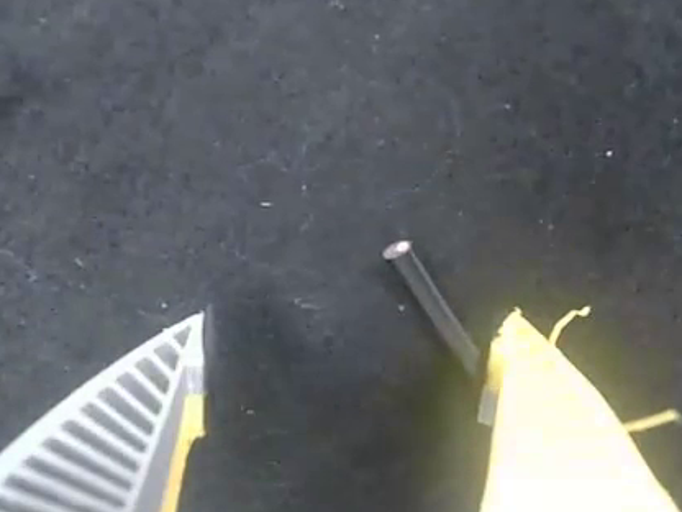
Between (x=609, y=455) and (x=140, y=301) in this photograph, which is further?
(x=140, y=301)

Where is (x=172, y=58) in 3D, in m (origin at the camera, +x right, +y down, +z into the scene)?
(-0.029, -0.034, 0.125)

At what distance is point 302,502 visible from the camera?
147 mm

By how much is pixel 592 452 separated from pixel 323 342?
0.060 m

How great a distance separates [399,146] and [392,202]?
0.033 ft

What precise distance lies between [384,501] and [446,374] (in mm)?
28

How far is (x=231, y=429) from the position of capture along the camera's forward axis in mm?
141

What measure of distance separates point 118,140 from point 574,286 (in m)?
0.089

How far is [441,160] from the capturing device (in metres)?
0.136

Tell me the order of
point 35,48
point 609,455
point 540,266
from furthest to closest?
point 540,266
point 35,48
point 609,455

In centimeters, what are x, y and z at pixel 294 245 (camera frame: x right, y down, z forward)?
(-0.9, -0.2, 13.5)

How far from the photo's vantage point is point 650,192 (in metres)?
0.145

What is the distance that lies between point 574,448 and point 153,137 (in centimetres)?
8.3

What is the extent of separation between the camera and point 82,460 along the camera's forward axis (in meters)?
0.091

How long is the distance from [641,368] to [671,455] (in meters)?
0.021

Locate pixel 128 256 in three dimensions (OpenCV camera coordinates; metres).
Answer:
(-0.038, 0.000, 0.131)

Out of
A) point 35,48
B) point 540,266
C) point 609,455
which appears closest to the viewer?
point 609,455

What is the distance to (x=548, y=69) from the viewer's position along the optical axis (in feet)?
0.447

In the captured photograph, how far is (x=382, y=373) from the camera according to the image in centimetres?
14.4

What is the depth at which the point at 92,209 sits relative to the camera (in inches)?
5.06

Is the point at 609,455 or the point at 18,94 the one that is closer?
the point at 609,455

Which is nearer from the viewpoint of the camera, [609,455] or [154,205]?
[609,455]

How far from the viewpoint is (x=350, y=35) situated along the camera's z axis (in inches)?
5.09
